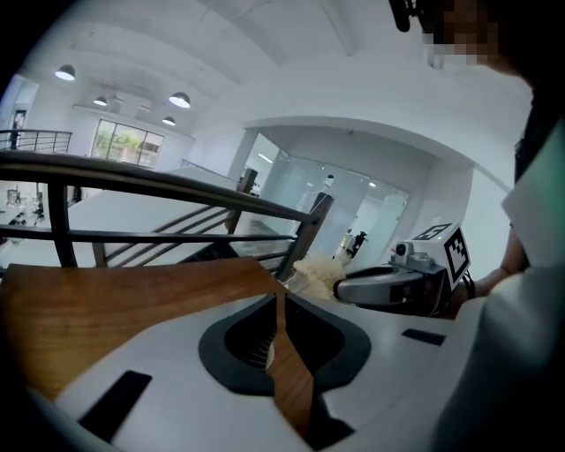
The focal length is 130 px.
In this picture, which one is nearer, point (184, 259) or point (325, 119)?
point (325, 119)

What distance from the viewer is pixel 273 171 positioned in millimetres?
3819

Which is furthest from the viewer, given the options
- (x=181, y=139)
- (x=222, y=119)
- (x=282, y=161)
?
(x=181, y=139)

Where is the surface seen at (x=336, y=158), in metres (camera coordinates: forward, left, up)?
(2.917, -1.379, 1.693)

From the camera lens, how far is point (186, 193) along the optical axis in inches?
15.39

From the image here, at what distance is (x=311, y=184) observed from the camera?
3485 millimetres

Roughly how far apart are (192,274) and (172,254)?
195.3cm

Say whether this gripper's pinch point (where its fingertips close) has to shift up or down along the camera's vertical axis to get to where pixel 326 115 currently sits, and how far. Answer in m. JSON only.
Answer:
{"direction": "up", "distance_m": 1.372}

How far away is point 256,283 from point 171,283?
30.4cm

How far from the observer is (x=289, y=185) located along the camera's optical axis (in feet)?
12.744

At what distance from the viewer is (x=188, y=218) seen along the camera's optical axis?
5.727 feet

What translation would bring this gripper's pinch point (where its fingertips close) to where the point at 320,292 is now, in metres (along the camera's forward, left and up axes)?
(0.033, -0.038, -0.023)

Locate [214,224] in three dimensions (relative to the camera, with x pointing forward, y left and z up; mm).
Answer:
(2102, 1122, 41)

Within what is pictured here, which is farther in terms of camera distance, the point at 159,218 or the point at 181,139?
the point at 181,139

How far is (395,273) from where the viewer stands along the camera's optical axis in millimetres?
131

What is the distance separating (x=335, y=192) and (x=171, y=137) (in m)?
7.121

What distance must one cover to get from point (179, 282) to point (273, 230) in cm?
373.5

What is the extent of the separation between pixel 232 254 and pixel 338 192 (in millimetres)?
2740

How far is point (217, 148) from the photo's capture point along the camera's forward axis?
3253mm

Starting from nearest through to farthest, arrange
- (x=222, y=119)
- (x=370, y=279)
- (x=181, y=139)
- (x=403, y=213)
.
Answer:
(x=370, y=279)
(x=403, y=213)
(x=222, y=119)
(x=181, y=139)

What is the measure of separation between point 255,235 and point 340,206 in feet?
9.128

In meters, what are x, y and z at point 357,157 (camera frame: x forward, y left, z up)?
(2.601, -1.750, 1.598)

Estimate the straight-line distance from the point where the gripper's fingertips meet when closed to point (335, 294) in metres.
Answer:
0.068

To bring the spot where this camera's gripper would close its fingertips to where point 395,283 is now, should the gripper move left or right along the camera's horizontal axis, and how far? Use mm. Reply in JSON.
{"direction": "right", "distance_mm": 112}

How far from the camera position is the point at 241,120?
2.262 metres

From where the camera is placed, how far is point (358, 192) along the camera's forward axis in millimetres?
2793

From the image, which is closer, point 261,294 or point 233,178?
point 261,294
